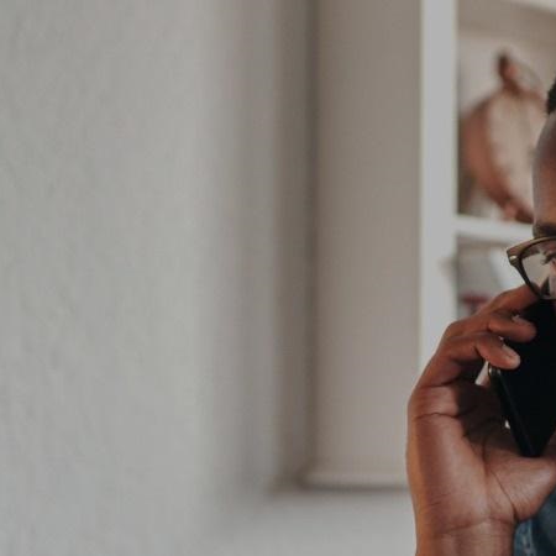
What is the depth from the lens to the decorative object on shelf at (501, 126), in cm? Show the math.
Edge pixels: (502, 50), (481, 214)
Real size across the view: about 23.2 cm
Apparent size = sqrt((502 - 481)^2 + (214 - 50)^2) = 165 px
Focal length: about 1640 px
Distance from the camera = focal length * real size / apparent size = 1640 * 23.2 / 165 = 230.6 cm
